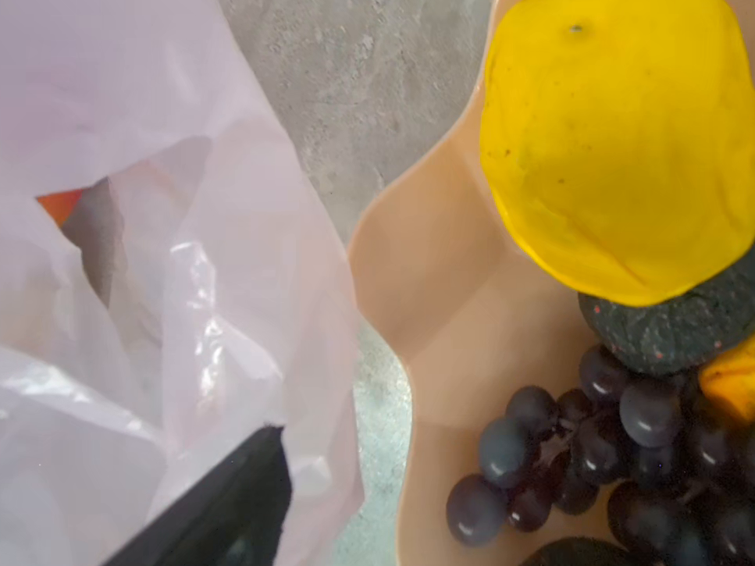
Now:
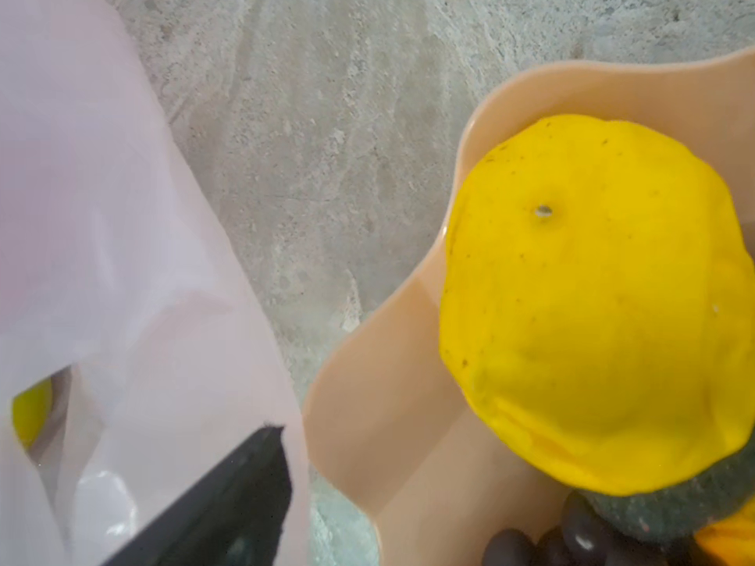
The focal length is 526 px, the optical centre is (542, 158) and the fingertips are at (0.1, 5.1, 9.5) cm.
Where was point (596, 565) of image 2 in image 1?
[612, 407]
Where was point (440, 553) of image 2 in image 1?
[468, 405]
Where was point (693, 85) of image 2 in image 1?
out of view
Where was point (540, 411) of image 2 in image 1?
[574, 189]
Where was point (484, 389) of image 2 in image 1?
[525, 176]
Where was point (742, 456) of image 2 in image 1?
[746, 281]
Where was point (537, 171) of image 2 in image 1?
[568, 1]
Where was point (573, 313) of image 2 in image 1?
[604, 101]
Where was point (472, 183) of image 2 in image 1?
[509, 19]
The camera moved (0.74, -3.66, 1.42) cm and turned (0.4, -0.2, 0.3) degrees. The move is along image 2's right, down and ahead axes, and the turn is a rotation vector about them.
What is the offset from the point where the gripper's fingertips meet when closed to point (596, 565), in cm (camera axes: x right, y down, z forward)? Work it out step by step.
In image 1: (612, 407)
Lens distortion: small
Without the rotation = (612, 407) rotated by (-0.4, 0.2, -0.3) degrees = (615, 411)
Disparity in y = 411 - 565 = -154 px
Pixels from centre = 411 - 158 = 253 px
Depth = (focal length · move down - pixels from centre · move ahead) / disparity = (526 · (-3.66) - 253 · 1.42) / (-154) = (-1925.16 - 359.26) / (-154) = -2284.42 / (-154) = 14.8 cm
Right of the camera ≈ 1.6 cm
Down from the camera ≈ 10.7 cm
Offset = (right, down, depth) - fingertips = (1.6, 10.7, 14.8) - (0.1, 5.1, 9.5) = (1.5, 5.6, 5.3) cm
Between the fingers? no
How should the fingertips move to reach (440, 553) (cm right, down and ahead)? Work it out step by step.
In image 1: (468, 405)
Lens distortion: small
Without the rotation = (468, 405) rotated by (-0.4, 0.2, -0.3) degrees = (471, 410)
Disparity in y = 410 - 553 = -143 px
Pixels from centre = 410 - 158 = 252 px
Depth = (focal length · move down - pixels from centre · move ahead) / disparity = (526 · (-3.66) - 252 · 1.42) / (-143) = (-1925.16 - 357.84) / (-143) = -2283 / (-143) = 16.0 cm
Right of the camera ≈ -3.1 cm
Down from the camera ≈ 11.2 cm
Offset = (right, down, depth) - fingertips = (-3.1, 11.2, 16.0) - (0.1, 5.1, 9.5) = (-3.2, 6.1, 6.5) cm
Between the fingers? no
